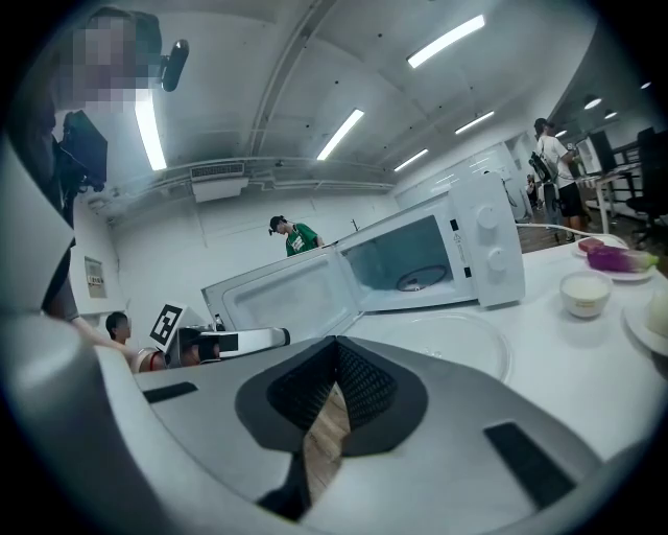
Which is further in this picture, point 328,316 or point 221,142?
point 221,142

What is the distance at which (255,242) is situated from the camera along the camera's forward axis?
292.6 cm

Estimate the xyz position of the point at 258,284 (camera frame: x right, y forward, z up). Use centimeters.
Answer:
(-16.8, 31.2, -4.8)

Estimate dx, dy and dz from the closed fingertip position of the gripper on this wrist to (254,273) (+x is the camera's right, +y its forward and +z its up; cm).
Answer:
(-17.0, 20.5, 2.9)

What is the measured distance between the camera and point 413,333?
0.302 meters

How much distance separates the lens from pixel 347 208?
4421mm

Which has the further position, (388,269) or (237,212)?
(237,212)

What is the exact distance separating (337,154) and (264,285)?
4.542 metres

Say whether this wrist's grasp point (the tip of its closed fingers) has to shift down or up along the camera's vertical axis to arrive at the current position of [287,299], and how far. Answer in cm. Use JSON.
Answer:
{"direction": "down", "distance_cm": 3.5}

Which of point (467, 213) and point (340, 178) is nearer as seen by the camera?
point (467, 213)

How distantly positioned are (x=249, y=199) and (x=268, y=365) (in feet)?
12.264

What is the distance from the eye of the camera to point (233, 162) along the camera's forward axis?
7.108ft

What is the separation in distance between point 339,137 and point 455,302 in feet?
10.014

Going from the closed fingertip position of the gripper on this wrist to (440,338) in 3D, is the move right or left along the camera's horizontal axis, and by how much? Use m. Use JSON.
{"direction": "right", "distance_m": 0.203}

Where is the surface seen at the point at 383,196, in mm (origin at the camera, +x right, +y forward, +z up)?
(1729, 5539, 2441)

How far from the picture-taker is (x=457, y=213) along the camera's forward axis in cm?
24.1

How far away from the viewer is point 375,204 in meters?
5.174

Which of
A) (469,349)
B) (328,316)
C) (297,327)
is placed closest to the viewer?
(469,349)

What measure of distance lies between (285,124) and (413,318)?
11.603ft

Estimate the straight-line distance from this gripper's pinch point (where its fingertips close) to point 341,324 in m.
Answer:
0.346

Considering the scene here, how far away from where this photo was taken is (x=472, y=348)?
0.188 metres

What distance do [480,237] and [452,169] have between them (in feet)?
17.852

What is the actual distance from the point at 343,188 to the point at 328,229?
1562 millimetres

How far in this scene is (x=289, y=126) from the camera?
94.59 inches

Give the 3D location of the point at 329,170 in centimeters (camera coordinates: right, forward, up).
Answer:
(-22.0, 390.7, 246.4)

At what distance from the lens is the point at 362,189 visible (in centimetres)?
500.8

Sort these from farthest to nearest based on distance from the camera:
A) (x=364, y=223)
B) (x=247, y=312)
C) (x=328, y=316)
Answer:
(x=364, y=223), (x=328, y=316), (x=247, y=312)
